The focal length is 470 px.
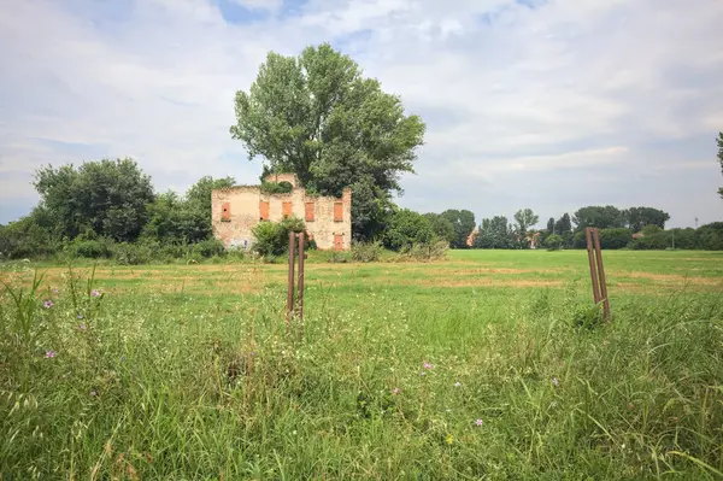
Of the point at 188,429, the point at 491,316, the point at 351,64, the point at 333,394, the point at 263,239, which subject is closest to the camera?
the point at 188,429

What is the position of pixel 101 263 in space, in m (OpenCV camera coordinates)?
(-13.95, 1.23, 25.00)

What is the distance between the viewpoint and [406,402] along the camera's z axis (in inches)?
153

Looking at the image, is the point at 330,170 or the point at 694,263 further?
the point at 330,170

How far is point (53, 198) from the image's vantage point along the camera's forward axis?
110 feet

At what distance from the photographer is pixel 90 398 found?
3338mm

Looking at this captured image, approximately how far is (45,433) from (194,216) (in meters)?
33.2

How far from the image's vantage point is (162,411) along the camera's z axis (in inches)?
134

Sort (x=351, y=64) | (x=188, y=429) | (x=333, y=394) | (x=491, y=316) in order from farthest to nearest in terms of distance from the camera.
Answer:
(x=351, y=64)
(x=491, y=316)
(x=333, y=394)
(x=188, y=429)

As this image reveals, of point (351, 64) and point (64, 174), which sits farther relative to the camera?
point (351, 64)

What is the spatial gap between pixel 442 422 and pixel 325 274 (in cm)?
1623

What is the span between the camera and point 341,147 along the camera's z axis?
3900 centimetres

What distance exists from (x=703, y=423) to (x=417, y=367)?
2.36 m

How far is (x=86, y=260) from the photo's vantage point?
24406 millimetres

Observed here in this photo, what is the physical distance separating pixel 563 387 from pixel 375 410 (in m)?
1.54

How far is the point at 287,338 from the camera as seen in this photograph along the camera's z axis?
447 cm

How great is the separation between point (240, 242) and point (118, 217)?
339 inches

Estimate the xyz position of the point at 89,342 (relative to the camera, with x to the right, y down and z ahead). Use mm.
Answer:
(-2058, 776, 3523)

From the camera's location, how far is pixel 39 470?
284cm

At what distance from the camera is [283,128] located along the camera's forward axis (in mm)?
42469

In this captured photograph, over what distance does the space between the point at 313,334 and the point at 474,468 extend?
2.16m

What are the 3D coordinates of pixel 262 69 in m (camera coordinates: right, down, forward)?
(-9.78, -16.84, 45.78)
